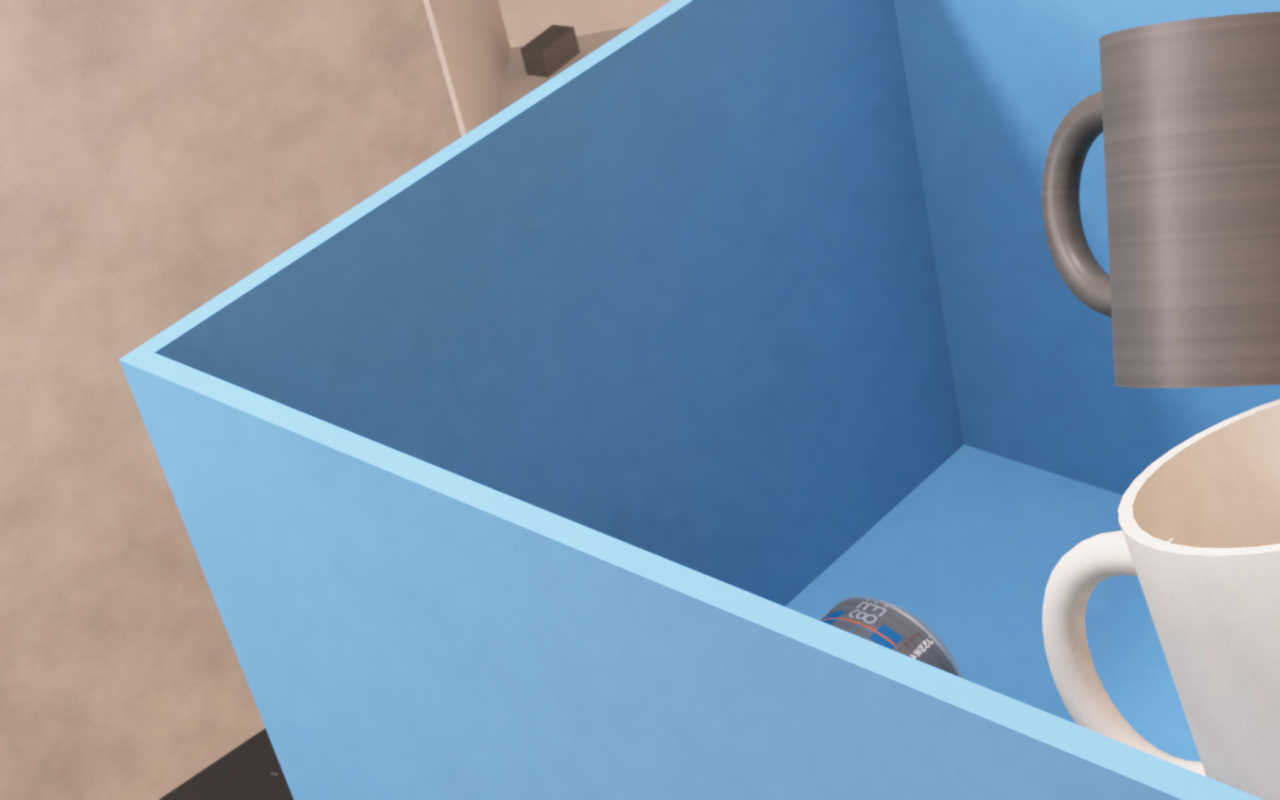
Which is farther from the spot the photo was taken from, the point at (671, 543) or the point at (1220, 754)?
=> the point at (671, 543)
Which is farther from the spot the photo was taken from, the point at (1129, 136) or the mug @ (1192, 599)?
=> the point at (1129, 136)
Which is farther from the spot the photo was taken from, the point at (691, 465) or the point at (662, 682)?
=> the point at (691, 465)
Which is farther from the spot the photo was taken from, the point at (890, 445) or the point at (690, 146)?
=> the point at (890, 445)
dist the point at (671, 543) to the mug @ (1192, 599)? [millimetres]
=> roughly 276 mm
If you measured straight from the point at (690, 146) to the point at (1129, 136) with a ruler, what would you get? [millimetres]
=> roughly 177 mm
